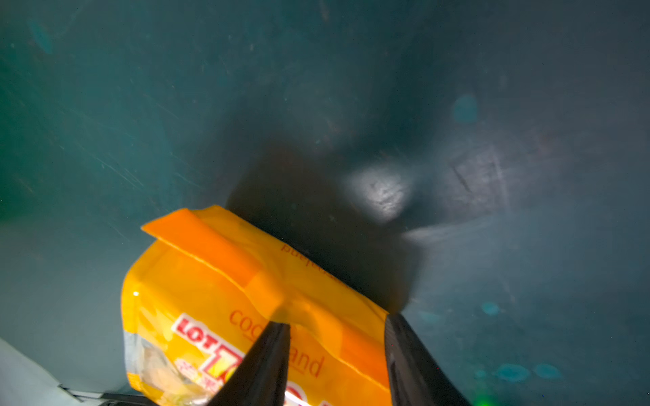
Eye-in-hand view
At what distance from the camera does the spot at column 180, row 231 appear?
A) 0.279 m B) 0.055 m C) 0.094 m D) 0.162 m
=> C)
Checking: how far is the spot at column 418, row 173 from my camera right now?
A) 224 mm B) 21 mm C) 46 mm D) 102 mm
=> D)
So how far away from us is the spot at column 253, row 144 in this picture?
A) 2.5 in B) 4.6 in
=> B)
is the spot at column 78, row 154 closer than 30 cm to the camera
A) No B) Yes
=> B)
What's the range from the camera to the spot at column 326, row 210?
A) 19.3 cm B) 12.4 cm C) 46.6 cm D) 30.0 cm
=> B)
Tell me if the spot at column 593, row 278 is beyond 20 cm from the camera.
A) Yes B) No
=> B)
